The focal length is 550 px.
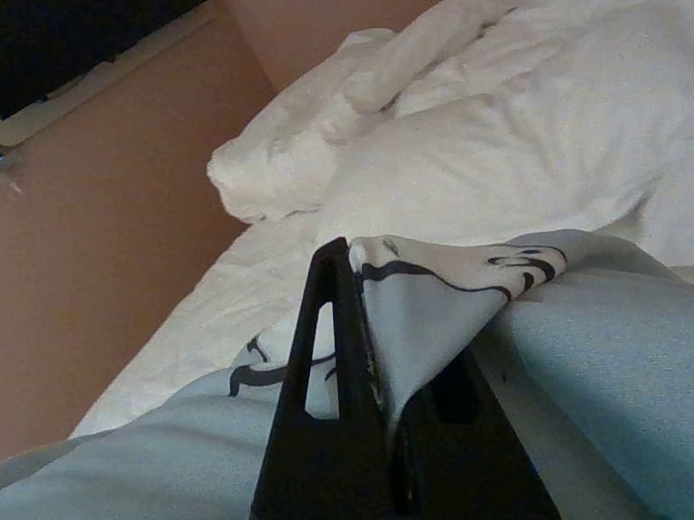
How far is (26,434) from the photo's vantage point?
5.678 ft

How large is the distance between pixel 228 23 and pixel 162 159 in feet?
2.468

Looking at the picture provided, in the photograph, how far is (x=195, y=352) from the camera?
3.757 ft

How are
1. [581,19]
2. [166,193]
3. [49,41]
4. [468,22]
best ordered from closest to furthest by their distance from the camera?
1. [581,19]
2. [468,22]
3. [49,41]
4. [166,193]

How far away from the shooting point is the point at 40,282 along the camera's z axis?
5.841 feet

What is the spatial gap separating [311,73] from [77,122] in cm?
90.7

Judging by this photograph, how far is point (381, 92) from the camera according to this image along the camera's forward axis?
4.207ft

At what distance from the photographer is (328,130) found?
1243 mm

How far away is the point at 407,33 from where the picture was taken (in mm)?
1320

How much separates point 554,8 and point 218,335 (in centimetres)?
100.9

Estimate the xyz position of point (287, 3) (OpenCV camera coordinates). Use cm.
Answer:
(-25.2, -107.5, 233.4)

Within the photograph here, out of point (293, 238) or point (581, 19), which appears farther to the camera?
point (293, 238)

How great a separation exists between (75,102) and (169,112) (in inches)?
15.28

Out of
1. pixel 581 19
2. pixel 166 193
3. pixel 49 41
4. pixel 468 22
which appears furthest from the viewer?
pixel 166 193

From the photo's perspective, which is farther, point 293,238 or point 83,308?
point 83,308

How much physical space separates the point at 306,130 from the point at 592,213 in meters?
0.698

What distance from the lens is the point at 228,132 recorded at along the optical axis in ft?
7.970

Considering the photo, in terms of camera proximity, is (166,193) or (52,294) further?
(166,193)

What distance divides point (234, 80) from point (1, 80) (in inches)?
39.81

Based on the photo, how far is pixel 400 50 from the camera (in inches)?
51.10

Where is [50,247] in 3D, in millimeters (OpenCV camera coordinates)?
(-997, -42, 1809)

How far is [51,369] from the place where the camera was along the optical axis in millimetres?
1802

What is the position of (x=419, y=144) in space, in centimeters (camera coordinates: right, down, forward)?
(12.4, -19.8, 96.1)
